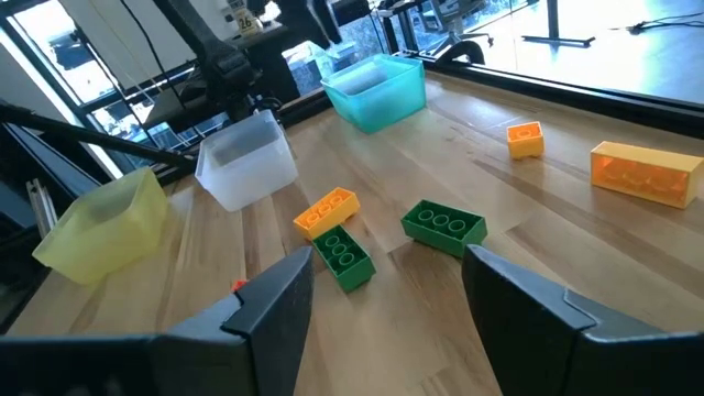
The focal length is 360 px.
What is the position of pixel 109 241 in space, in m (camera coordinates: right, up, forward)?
(-0.316, -0.053, 0.448)

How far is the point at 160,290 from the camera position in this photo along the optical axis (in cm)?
39.4

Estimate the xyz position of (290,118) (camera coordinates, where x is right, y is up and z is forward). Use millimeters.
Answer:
(-136, 164, 719)

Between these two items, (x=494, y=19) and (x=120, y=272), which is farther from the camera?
(x=494, y=19)

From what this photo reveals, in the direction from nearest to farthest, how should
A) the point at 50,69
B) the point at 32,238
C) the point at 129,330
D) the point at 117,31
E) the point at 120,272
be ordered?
the point at 129,330 → the point at 120,272 → the point at 32,238 → the point at 117,31 → the point at 50,69

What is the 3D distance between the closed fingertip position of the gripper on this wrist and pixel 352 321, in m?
0.177

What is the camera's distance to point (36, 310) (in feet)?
1.488

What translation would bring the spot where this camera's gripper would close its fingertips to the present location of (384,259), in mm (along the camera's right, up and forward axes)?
(13, -34, 205)

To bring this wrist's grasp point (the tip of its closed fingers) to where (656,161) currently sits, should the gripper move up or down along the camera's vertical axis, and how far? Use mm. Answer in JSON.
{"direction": "up", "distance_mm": 46}

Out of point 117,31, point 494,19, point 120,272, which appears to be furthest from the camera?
point 494,19

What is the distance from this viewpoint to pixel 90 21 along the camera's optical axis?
241.6 centimetres

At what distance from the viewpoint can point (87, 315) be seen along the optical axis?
0.403 m

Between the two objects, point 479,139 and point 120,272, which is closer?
point 479,139

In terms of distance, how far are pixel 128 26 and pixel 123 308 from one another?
9.266 feet

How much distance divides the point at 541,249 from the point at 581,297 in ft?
0.702

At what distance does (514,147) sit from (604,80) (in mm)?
2554

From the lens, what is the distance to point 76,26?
2.427m

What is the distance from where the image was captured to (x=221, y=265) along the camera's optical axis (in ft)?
1.287

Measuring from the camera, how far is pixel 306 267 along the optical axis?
92 millimetres

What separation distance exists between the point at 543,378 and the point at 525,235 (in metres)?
0.233

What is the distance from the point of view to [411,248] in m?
0.312

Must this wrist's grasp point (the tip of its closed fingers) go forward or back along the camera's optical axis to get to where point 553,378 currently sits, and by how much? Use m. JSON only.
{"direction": "back", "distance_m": 0.044}

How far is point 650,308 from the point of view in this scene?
8.01 inches

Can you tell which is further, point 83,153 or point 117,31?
point 83,153

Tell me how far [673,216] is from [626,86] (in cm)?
251.0

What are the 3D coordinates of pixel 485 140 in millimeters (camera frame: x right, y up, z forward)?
(149, 69, 414)

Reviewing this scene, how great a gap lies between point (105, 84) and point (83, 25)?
0.835 meters
